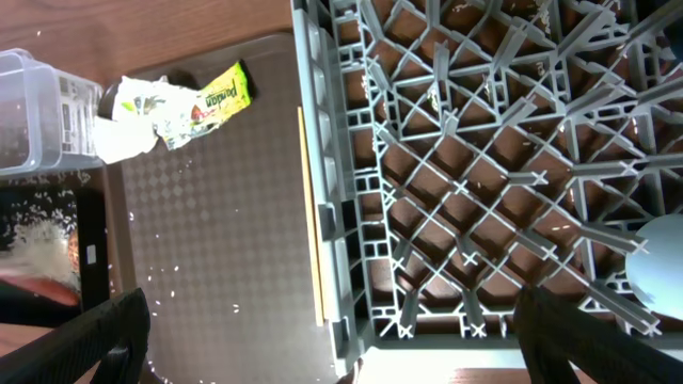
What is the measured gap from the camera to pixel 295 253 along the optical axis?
1.270ft

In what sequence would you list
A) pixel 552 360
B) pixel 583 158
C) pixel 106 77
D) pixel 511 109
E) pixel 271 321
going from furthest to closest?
1. pixel 106 77
2. pixel 271 321
3. pixel 583 158
4. pixel 511 109
5. pixel 552 360

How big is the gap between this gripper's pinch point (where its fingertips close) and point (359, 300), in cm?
27.0

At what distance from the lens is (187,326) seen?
0.429 m

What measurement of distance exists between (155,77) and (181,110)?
70 millimetres

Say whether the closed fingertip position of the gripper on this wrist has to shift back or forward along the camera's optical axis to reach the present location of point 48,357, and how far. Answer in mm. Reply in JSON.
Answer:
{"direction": "back", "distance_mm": 34}

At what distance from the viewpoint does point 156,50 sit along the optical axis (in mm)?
435

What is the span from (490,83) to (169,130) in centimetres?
35.8

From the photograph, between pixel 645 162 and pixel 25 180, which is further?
pixel 25 180

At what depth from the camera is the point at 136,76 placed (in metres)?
0.438

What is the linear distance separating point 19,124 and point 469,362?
1.981 ft

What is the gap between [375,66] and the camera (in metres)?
0.271

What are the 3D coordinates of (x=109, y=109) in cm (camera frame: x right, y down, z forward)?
(-29.4, -10.4, 44.2)

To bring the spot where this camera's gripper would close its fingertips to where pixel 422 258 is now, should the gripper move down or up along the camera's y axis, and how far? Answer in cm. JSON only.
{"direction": "down", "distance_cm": 3.3}

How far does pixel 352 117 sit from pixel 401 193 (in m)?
0.094

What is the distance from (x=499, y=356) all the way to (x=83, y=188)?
0.529m

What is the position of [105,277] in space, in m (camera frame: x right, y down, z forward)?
(-0.310, 0.117, 0.456)

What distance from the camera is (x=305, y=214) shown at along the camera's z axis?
15.08 inches

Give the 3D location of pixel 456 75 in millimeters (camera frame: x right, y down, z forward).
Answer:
(112, -109, 328)

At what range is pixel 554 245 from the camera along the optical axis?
0.803 ft

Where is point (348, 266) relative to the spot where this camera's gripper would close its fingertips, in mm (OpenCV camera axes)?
(9, 33, 217)

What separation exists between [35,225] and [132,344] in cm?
51.6

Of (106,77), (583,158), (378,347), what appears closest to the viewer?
(583,158)

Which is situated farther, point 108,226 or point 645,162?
point 108,226

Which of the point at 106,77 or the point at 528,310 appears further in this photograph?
the point at 106,77

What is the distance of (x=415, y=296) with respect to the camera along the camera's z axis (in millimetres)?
340

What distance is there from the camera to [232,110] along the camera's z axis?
39.7 cm
